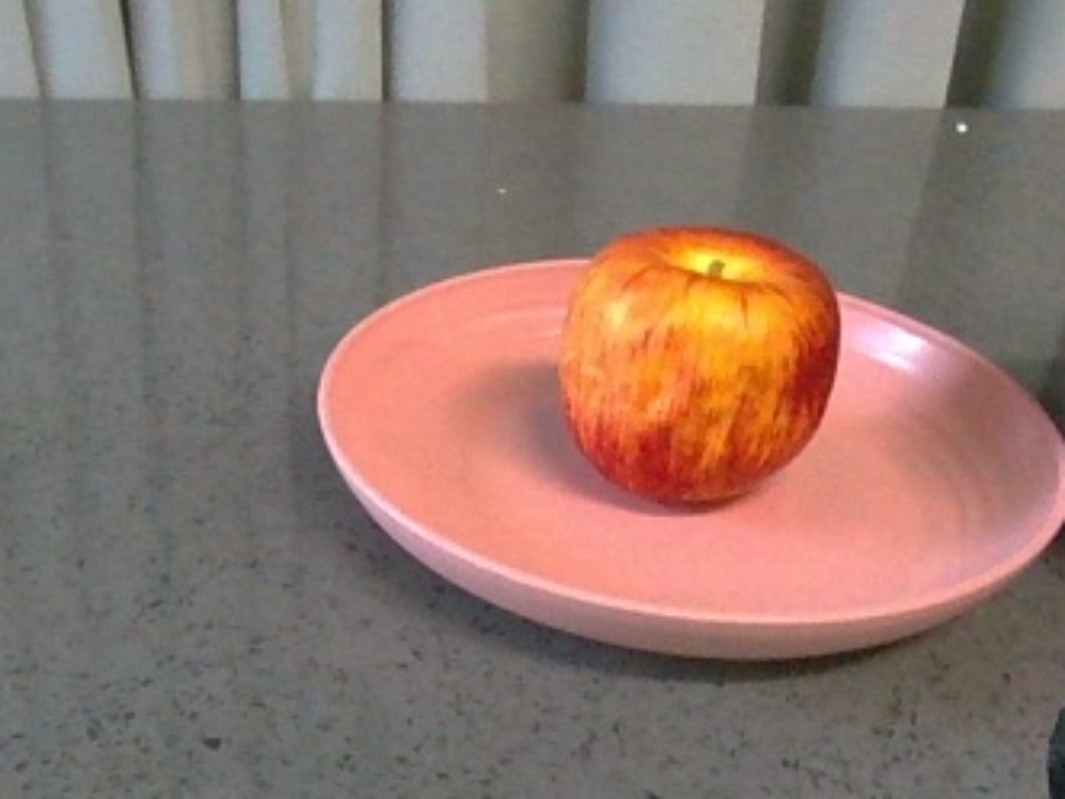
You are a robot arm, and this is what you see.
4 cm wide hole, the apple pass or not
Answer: no
